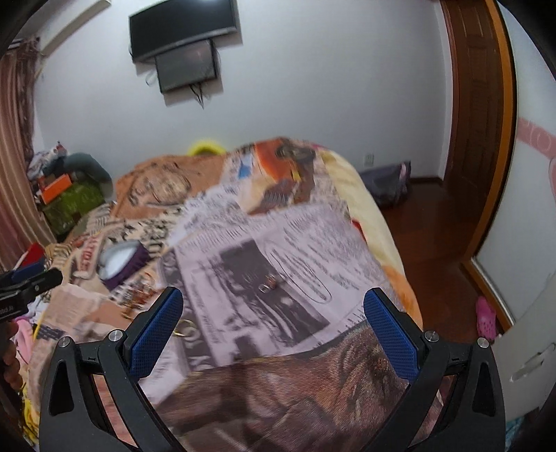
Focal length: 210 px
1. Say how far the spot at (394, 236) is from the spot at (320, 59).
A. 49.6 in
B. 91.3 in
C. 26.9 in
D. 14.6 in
A
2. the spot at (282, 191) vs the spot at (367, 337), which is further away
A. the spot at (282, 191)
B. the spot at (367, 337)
A
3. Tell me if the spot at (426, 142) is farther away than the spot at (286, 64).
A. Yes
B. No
A
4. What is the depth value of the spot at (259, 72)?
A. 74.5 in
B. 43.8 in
B
